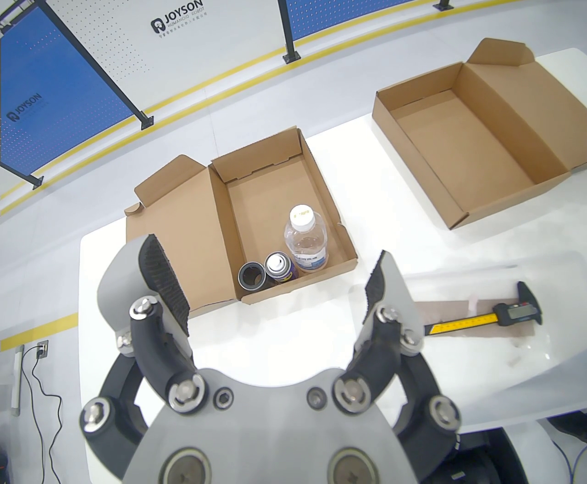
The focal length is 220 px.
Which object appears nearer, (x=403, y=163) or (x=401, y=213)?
(x=401, y=213)

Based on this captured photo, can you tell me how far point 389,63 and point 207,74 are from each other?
5.083ft

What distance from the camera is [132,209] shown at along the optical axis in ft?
1.780

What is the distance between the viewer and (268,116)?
5.681 ft

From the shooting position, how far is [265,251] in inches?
18.32

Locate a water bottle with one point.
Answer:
(304, 238)

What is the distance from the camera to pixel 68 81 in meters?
1.600

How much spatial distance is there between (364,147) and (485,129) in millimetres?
261

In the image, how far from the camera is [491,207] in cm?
34.3

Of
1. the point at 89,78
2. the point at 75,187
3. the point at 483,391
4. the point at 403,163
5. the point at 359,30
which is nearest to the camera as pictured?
the point at 483,391

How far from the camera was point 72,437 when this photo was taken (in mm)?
1174

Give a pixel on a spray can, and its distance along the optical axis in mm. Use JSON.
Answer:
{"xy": [279, 265], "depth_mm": 340}

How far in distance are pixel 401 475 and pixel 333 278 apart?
38.2 cm

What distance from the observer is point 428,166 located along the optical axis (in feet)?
1.250

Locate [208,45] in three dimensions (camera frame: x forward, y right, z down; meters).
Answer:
(1.705, -0.560, -1.635)

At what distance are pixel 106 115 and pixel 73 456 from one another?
2653mm

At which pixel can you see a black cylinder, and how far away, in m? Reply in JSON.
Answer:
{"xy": [251, 277], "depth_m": 0.387}

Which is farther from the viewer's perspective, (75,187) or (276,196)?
(75,187)

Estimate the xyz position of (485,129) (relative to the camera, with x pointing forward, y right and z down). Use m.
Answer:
(0.441, 0.451, -0.250)

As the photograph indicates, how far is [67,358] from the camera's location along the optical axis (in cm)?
138.0
